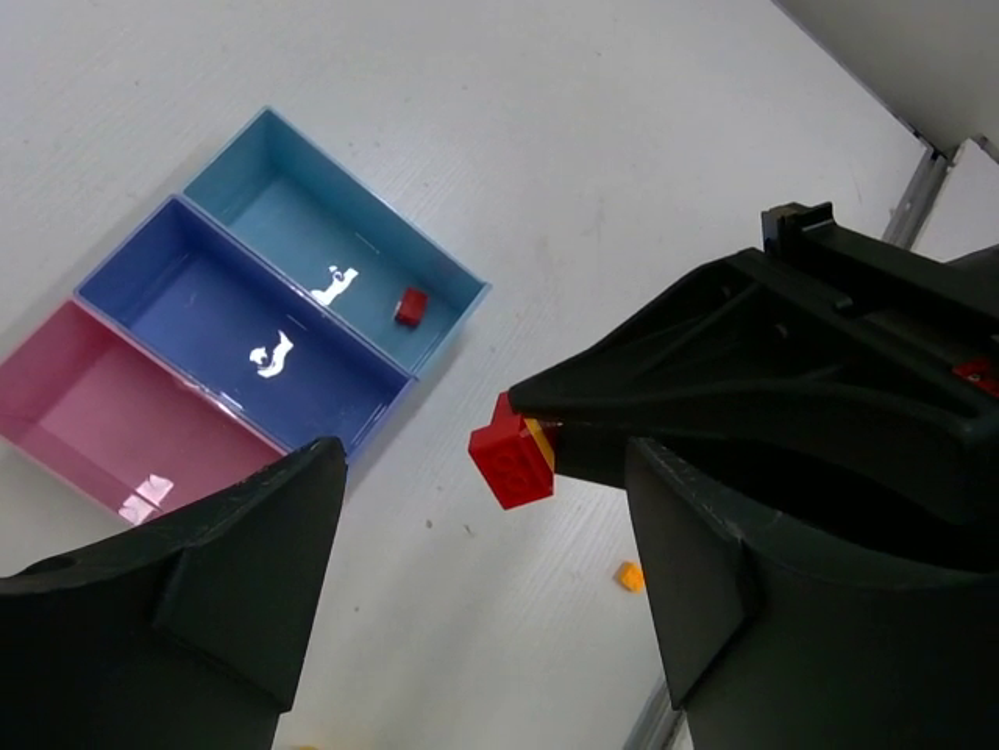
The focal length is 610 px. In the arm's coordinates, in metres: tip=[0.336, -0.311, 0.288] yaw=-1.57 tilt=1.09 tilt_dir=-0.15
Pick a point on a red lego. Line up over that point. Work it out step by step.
Red lego: pixel (411, 308)
Spot straight below the gripper: (462, 455)
Offset right in the image ≈ 0.013 m (as if seen from straight overhead; perspective puts the point's pixel left of the landing spot)
Offset up in the image ≈ 0.113 m
Image right, in the arm's axes = (cos(yaw), sin(yaw)) = (cos(-1.57), sin(-1.57)) = (0.001, -1.000)
Image up, in the arm's axes = (-sin(yaw), cos(yaw)) = (1.000, 0.001)
Move = offset right · image right + offset up · image up = 0.013 · (0.001, -1.000) + 0.113 · (1.000, 0.001) = (0.113, -0.013) m
Target = tip + move = (0.336, -0.311) + (0.113, -0.013) = (0.449, -0.324) m
Distance to move = √(0.113² + (-0.013)²) = 0.114 m
Lined up already (within 0.02 m)? 0.114 ≥ 0.02, so no
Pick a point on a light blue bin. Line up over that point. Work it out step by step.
Light blue bin: pixel (272, 188)
Spot straight below the gripper: (462, 455)
Offset right in the image ≈ -0.081 m
Offset up in the image ≈ 0.191 m
Image right, in the arm's axes = (cos(yaw), sin(yaw)) = (cos(-1.57), sin(-1.57)) = (0.001, -1.000)
Image up, in the arm's axes = (-sin(yaw), cos(yaw)) = (1.000, 0.001)
Move = offset right · image right + offset up · image up = -0.081 · (0.001, -1.000) + 0.191 · (1.000, 0.001) = (0.191, 0.081) m
Target = tip + move = (0.336, -0.311) + (0.191, 0.081) = (0.527, -0.230) m
Distance to move = √(0.191² + 0.081²) = 0.207 m
Lined up already (within 0.02 m)? 0.207 ≥ 0.02, so no
